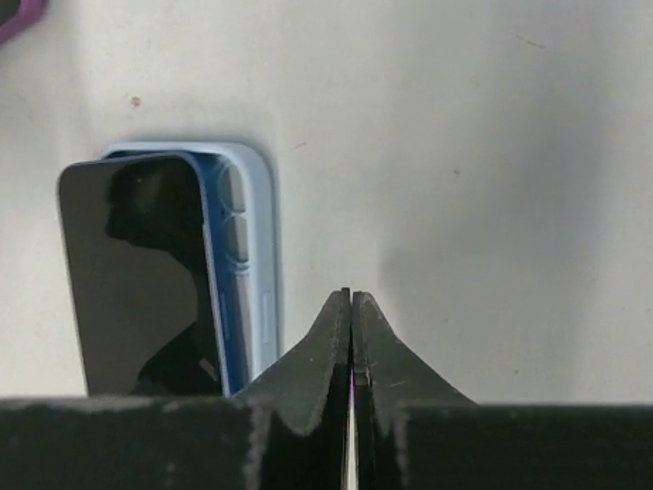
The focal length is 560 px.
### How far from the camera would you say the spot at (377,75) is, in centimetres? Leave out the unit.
15.9

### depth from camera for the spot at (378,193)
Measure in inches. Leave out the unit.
6.5

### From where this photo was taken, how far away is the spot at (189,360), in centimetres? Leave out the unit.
19.8

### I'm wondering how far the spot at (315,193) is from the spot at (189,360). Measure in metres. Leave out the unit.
0.076

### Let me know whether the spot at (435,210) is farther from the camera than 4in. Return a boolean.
True

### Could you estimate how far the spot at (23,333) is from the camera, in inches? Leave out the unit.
10.8

